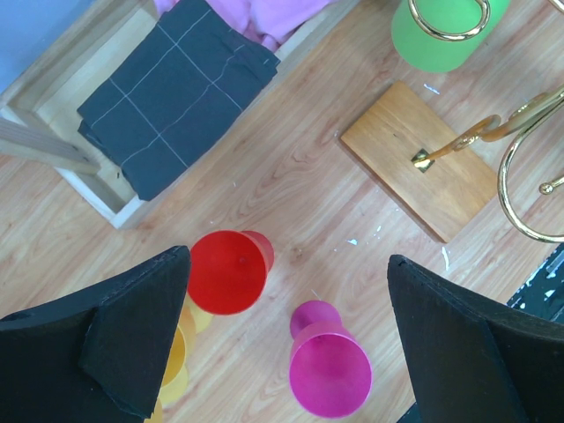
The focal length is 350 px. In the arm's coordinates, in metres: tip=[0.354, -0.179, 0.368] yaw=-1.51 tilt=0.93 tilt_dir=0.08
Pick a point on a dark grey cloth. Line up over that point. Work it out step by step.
Dark grey cloth: at (182, 87)
Spot straight below the gripper: (292, 241)
Error right in the picture ≈ -0.150 m
Error up in the picture ≈ 0.200 m
Picture right, in the arm's axes = (cos(yaw), sin(yaw)) = (cos(-1.51), sin(-1.51)) = (0.061, -0.998)
Picture up, in the arm's axes = (-sin(yaw), cos(yaw)) = (0.998, 0.061)
Move = error right × picture right + error up × picture up = -0.150 × (0.061, -0.998) + 0.200 × (0.998, 0.061) = (0.190, 0.162) m
New position = tip + move = (0.354, -0.179) + (0.190, 0.162) = (0.544, -0.017) m
Distance to move = √(0.190² + 0.162²) = 0.250 m
Lined up already (within 0.02 m)? 0.250 ≥ 0.02, so no
